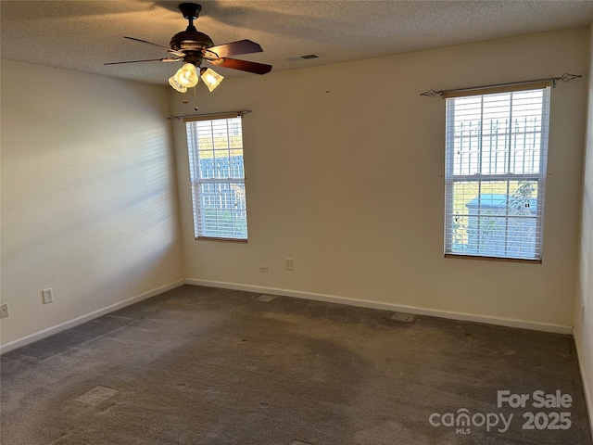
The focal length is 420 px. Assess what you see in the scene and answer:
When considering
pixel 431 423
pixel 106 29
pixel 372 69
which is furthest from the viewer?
pixel 372 69

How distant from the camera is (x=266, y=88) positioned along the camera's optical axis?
14.6 ft

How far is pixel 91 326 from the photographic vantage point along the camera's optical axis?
4000mm

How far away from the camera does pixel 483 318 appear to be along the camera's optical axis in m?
3.71

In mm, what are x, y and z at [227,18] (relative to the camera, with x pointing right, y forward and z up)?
(-444, 2684, 1315)

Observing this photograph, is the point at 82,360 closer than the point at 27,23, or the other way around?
the point at 27,23

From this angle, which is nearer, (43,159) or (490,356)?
(490,356)

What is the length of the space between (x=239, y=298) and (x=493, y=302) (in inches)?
101

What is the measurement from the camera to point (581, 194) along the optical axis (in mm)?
3205

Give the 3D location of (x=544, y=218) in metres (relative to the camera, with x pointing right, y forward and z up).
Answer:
(2.01, 3.38, 0.03)

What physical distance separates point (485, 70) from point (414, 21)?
3.18 feet

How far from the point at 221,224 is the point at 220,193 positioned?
380 millimetres

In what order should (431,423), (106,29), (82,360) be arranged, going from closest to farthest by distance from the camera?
(431,423)
(106,29)
(82,360)

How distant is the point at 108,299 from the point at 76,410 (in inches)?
75.1

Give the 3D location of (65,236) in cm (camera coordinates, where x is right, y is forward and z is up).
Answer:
(-218, 393, -14)

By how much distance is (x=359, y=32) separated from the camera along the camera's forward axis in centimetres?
308

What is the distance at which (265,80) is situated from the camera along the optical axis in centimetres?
443

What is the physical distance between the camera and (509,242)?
356 centimetres

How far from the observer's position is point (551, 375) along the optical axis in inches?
110

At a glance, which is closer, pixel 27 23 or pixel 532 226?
pixel 27 23

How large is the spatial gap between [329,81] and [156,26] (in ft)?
5.98

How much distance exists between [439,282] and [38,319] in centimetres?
366

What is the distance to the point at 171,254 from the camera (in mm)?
5148
